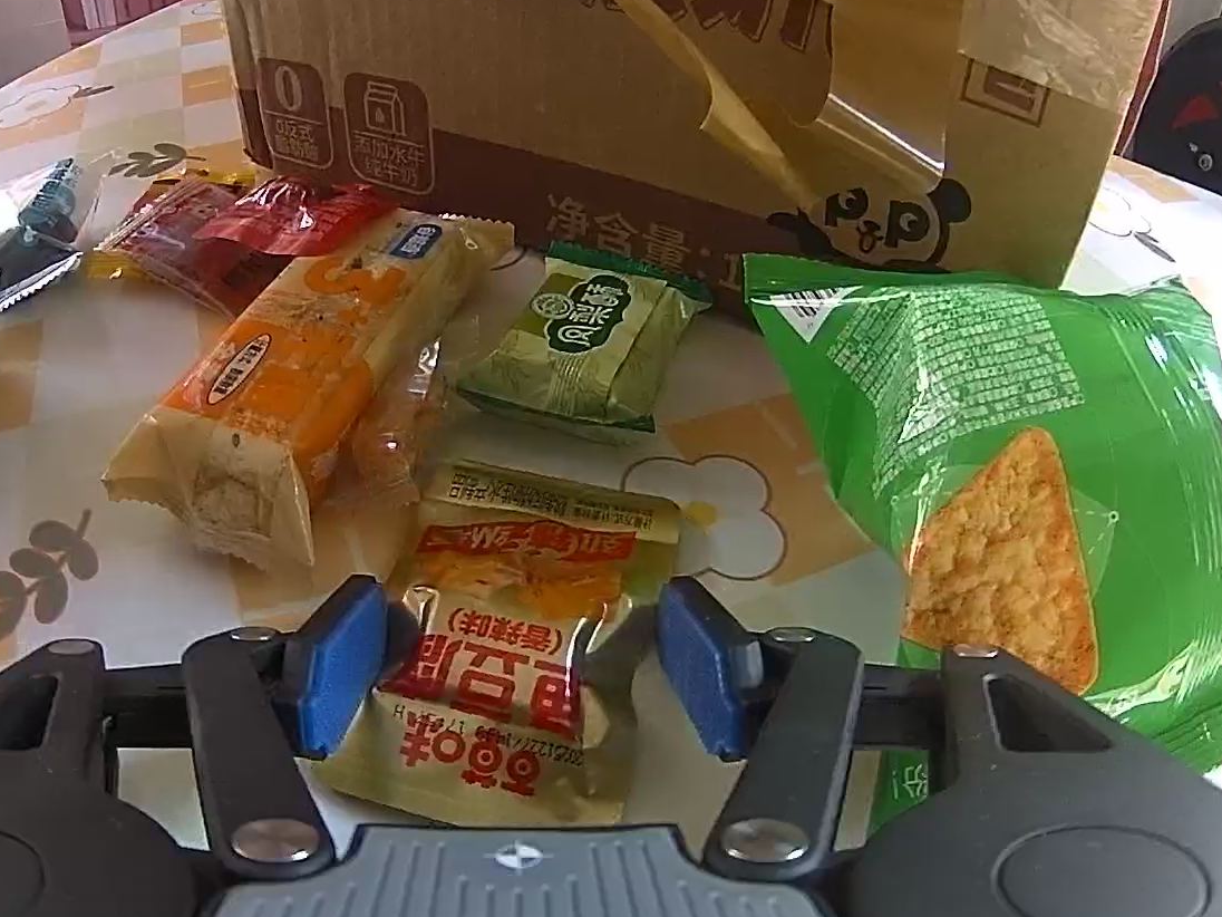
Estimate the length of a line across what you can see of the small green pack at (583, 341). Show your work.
Actual size ≈ 4.1 cm
Edge pixels: (521, 313), (664, 379)
Apparent size = √((664 − 521)² + (379 − 313)²) = 157 px
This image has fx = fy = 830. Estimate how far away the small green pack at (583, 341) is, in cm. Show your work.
Depth = focal length × actual size / apparent size = 830 × 4.1 / 157 = 21.7 cm
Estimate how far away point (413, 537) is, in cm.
17.7
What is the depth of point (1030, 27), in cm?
14.5
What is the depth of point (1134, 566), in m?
0.105
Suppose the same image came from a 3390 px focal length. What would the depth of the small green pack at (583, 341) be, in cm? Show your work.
Depth = focal length × actual size / apparent size = 3390 × 4.1 / 157 = 88.5 cm
